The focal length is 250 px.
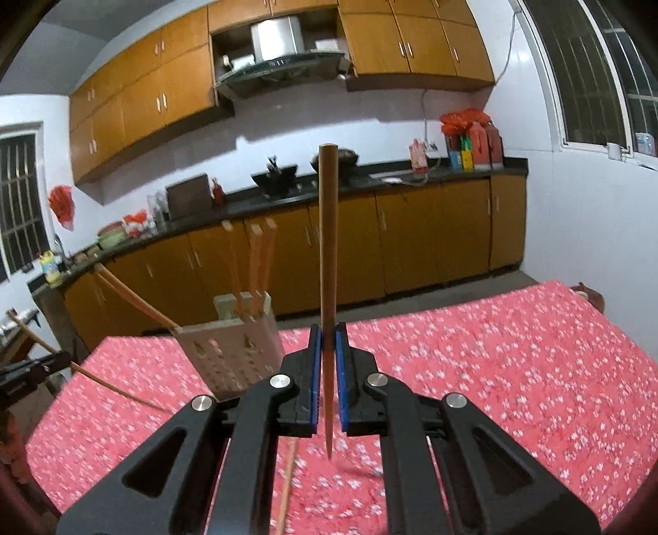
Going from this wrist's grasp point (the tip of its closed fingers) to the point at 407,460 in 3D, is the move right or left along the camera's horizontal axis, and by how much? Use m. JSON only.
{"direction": "right", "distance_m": 0.018}

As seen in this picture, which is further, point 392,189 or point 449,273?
point 449,273

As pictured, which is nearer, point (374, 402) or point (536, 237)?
point (374, 402)

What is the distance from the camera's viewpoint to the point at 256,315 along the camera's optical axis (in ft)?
0.886

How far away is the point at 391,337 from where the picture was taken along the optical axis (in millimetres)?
416

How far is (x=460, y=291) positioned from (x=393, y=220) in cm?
69.9

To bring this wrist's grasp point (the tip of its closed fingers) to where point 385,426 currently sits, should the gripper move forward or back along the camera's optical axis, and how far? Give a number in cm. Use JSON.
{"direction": "back", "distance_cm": 6.4}

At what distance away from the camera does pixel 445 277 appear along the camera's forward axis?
1.588 metres

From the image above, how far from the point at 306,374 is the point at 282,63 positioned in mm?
1702

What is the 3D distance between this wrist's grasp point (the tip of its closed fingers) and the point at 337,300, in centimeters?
150.3

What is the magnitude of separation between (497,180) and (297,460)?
1.782 metres

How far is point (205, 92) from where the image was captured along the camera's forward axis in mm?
1238

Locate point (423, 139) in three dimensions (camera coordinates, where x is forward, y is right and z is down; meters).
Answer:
(1.769, 0.769, -1.031)

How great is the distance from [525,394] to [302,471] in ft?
0.985

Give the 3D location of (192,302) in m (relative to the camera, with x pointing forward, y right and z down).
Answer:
(1.567, -0.940, 0.245)

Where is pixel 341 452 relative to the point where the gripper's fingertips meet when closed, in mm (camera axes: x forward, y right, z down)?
(106, 14, 177)

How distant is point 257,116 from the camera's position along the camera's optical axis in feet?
5.449

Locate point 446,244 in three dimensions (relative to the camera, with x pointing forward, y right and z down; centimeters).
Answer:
(149.3, 75.0, -14.6)

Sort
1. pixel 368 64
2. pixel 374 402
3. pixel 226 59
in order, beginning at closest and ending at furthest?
pixel 374 402, pixel 368 64, pixel 226 59

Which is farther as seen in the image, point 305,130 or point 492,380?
point 305,130

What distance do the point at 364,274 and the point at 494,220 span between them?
38.93 inches

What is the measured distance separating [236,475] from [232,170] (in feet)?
6.799

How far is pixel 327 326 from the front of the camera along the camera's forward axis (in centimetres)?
11.3

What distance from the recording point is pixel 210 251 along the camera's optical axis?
143.7 centimetres

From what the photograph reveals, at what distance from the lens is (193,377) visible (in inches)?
14.95

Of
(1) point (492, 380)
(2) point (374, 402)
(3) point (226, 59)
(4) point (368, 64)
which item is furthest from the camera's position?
(3) point (226, 59)

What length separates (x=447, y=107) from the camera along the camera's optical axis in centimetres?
166.1
